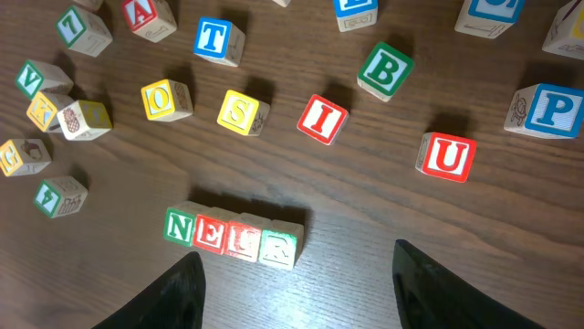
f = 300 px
[request] Quick one: lateral offset from the jaws to the yellow cube at (244, 112) in m? No need to be exact. Number only. Positive means right.
[reply] -0.04
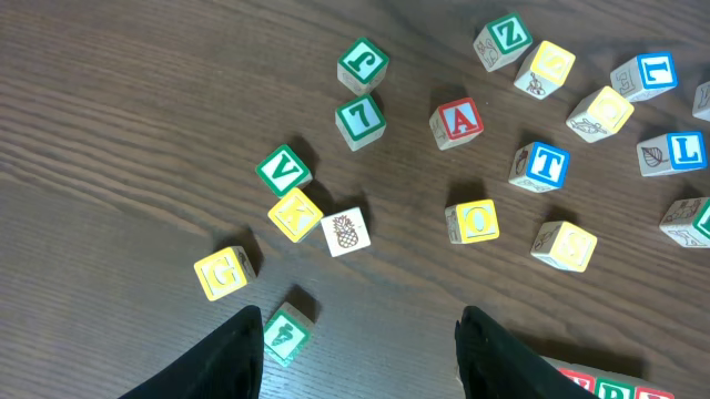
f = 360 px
[request] Quick one: lateral offset from the jaws to the yellow cube at (294, 214) in m? No need to be exact. Number only. Use signs: + is right.
[reply] -0.05
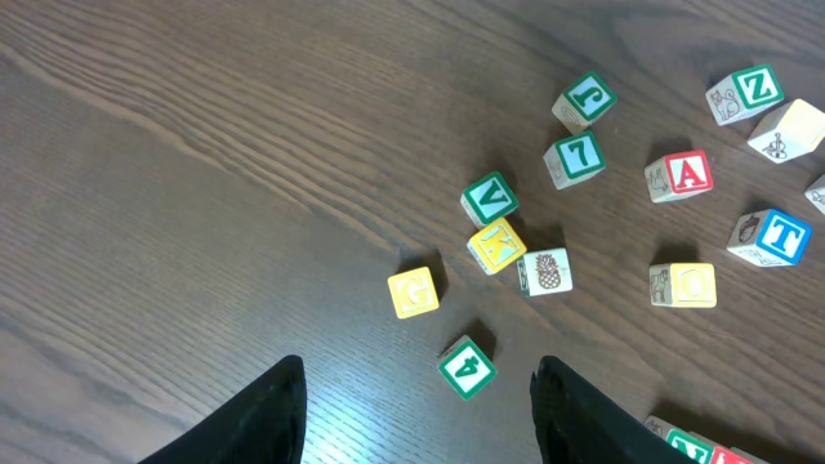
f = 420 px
[request] Quick one: lateral offset from the jaws to the block at (745, 92) in m? No need to be exact. Number only. Positive means right.
[reply] +0.24
